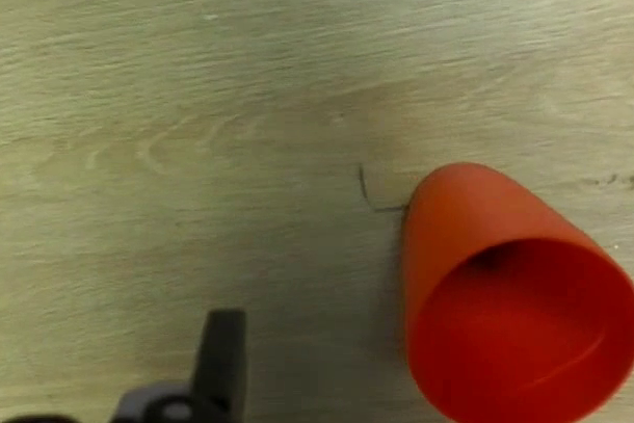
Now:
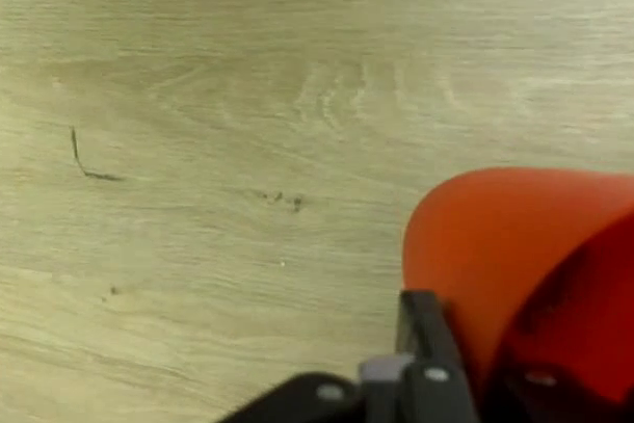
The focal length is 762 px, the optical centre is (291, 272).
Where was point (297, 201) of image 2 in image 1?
[633, 178]
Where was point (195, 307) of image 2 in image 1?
hidden
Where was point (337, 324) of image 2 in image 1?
out of view
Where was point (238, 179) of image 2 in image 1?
[567, 171]
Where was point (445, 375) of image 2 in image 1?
on the gripper
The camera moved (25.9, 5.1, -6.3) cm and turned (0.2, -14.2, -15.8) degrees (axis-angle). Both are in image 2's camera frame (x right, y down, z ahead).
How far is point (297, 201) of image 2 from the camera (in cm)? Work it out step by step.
Same point in image 1: (633, 178)
Lens distortion: small
Corrected for the turn = (633, 178) rotated by (-0.2, 14.2, 15.8) degrees = (908, 307)
Shift in x = 908 - 297 = 611 px
Pixels from centre = 908 - 291 = 617 px
Depth = (focal length · move right - pixels from centre · move ahead) / shift = (762 · 25.9 - 617 · (-6.3)) / 611 = (19735.8 - (-3887.1)) / 611 = 23622.9 / 611 = 38.7 cm
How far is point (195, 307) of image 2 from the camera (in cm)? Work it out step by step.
Same point in image 1: hidden, so can't triangulate
Depth ≈ 43.3 cm
